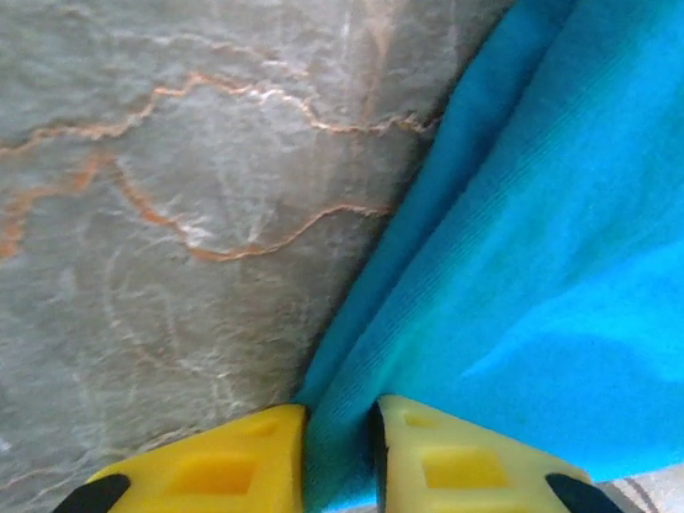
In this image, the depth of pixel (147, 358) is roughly 7 centimeters.
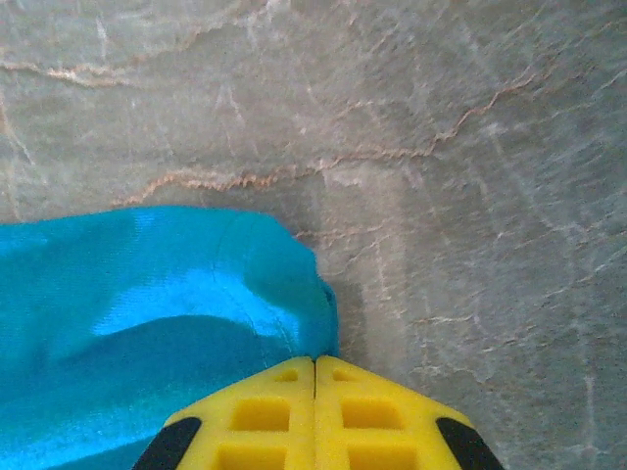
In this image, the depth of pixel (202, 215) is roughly 9 centimeters.
